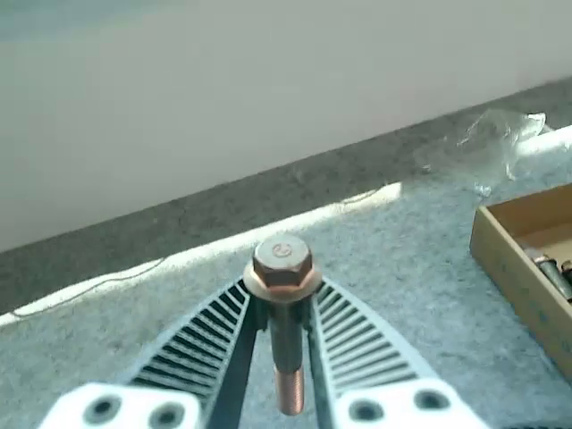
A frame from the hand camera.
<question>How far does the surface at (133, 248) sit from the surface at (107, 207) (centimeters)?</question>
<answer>Estimated: 7.5 cm.</answer>
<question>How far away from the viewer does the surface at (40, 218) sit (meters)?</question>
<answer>About 0.467 m.</answer>
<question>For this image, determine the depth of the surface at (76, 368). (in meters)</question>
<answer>That's 0.340 m.</answer>
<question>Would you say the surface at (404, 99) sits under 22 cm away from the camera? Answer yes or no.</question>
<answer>no</answer>
